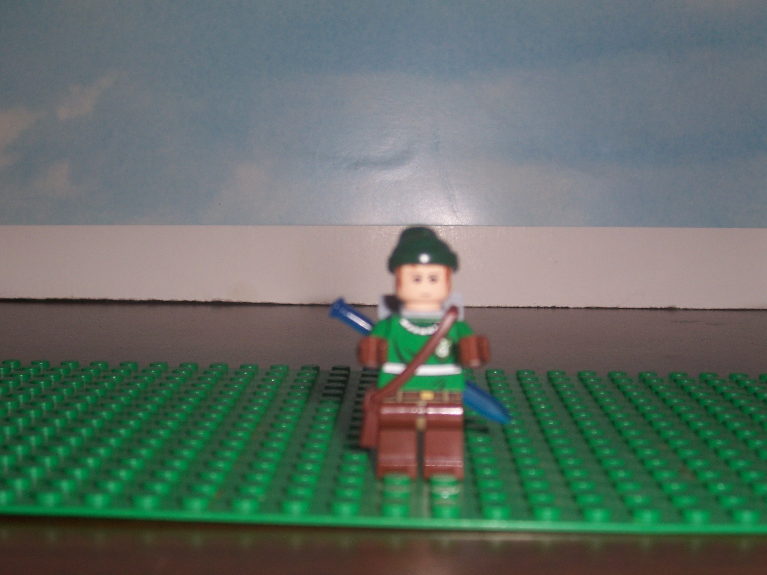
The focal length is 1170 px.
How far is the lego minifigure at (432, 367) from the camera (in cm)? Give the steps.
Opposite edges: (419, 225), (415, 478)
Physical span ≈ 4.5 cm
Span in pixels = √((419 − 415)² + (478 − 225)²) = 253 px
Distance from the camera = focal length × physical span ÷ span in pixels = 1170 × 4.5 ÷ 253 = 20.8 cm
